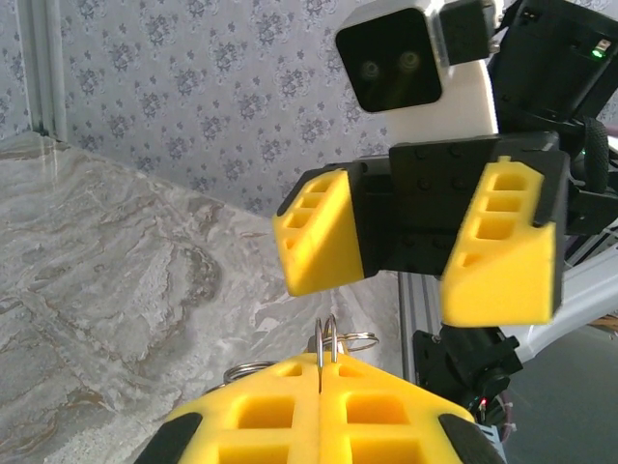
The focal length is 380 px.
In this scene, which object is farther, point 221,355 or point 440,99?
point 221,355

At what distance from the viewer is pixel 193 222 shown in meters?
0.624

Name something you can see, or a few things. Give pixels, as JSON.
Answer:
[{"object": "small wire ring", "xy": [326, 341]}]

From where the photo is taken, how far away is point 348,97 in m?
0.628

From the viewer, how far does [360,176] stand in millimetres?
189

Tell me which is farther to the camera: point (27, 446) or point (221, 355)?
point (221, 355)

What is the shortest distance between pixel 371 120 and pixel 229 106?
24.9cm

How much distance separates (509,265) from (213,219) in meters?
0.587

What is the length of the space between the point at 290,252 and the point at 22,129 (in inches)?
30.27

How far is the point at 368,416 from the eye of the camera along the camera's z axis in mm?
73

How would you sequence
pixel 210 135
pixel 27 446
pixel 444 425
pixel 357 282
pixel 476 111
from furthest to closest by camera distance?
pixel 210 135, pixel 357 282, pixel 27 446, pixel 476 111, pixel 444 425

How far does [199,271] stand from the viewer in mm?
549

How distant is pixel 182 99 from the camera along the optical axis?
0.669 meters

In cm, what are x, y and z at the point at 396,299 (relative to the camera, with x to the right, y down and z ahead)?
(14.2, 11.4, 65.0)

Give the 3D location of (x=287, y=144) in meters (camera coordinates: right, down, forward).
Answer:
(-0.048, -0.160, 0.691)

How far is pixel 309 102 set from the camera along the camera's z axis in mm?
642

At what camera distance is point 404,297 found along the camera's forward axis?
0.657 meters
